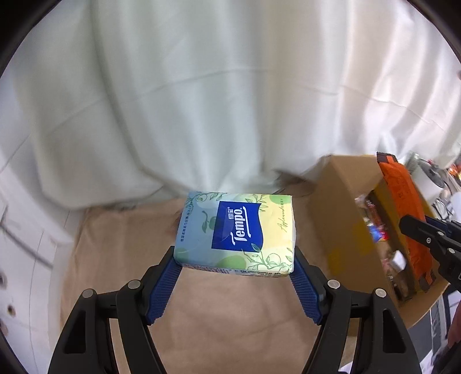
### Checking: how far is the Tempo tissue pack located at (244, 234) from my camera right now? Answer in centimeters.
roughly 9.9 cm

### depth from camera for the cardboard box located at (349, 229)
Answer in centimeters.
roughly 24.7 cm

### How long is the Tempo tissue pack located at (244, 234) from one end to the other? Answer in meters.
roughly 0.071 m

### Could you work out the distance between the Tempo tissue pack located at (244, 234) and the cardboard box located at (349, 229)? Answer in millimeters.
roughly 240 mm

